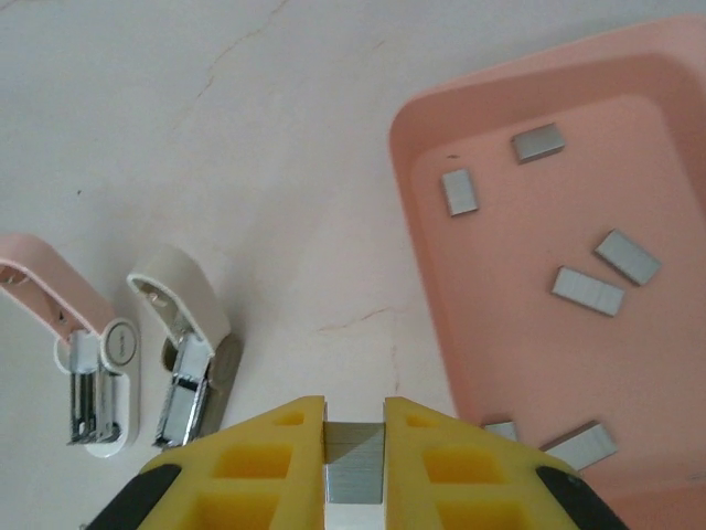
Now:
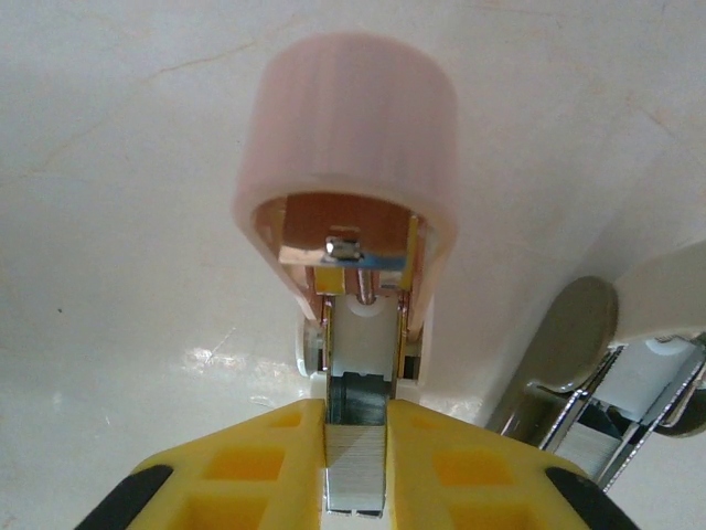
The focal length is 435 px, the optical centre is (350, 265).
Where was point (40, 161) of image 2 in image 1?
out of view
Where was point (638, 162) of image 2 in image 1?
[221, 271]
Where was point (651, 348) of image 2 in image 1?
[194, 342]
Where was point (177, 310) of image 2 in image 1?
[33, 361]
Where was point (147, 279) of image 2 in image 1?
[21, 347]
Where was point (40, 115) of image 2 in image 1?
out of view
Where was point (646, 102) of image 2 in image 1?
[221, 246]
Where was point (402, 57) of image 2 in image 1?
[30, 243]
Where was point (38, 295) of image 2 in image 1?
out of view
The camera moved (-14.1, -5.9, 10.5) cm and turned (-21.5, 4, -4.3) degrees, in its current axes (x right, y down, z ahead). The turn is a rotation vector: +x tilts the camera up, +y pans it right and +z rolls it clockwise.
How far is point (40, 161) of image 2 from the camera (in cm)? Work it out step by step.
In image 1: out of view, so can't triangulate
Estimated depth ≈ 11.1 cm
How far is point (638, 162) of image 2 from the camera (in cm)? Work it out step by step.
In image 1: (221, 271)
Lens distortion: small
Without the rotation = (221, 271) rotated by (21.5, -4, 4.3) degrees = (182, 86)
Disparity in x = 182 - 638 = -456 px
Pixels from centre = 182 - 350 = -168 px
Depth = (focal length * move right - pixels from centre * move ahead) / disparity = (435 * (-14.1) - (-168) * 10.5) / (-456) = (-6133.5 - (-1764)) / (-456) = -4369.5 / (-456) = 9.6 cm
